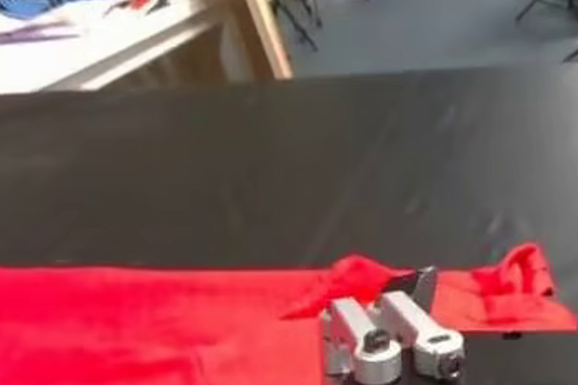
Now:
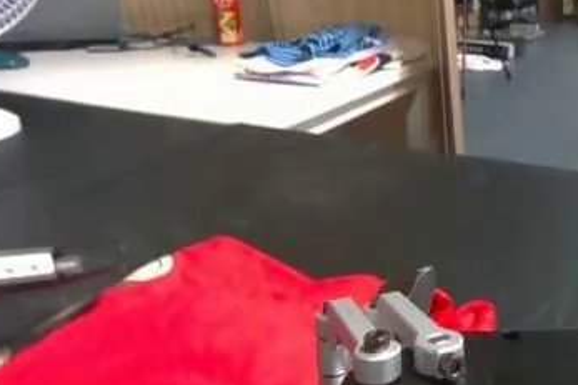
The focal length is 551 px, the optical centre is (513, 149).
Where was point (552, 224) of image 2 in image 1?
[311, 133]
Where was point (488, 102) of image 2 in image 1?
[346, 26]
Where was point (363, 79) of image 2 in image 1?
[141, 19]
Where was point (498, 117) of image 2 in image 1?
[360, 40]
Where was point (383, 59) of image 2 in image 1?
out of view
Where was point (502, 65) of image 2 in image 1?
out of view
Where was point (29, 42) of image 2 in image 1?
out of view
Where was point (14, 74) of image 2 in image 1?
out of view
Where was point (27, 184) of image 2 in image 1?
out of view
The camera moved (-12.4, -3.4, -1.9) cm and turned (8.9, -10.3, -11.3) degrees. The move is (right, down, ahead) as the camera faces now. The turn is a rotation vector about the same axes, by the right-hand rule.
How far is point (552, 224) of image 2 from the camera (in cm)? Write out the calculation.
In image 1: (311, 133)
Lens distortion: small
Corrected for the turn = (311, 133) rotated by (-8.9, 10.3, 11.3) degrees = (415, 189)
Shift in x = 415 - 552 = -137 px
Pixels from centre = 415 - 513 = -98 px
Depth = (focal length * move right - pixels from centre * move ahead) / shift = (551 * (-12.4) - (-98) * (-1.9)) / (-137) = (-6832.4 - 186.2) / (-137) = -7018.6 / (-137) = 51.2 cm
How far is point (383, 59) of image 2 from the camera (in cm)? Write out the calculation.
In image 1: out of view, so can't triangulate
Depth by eye ≈ 115.0 cm
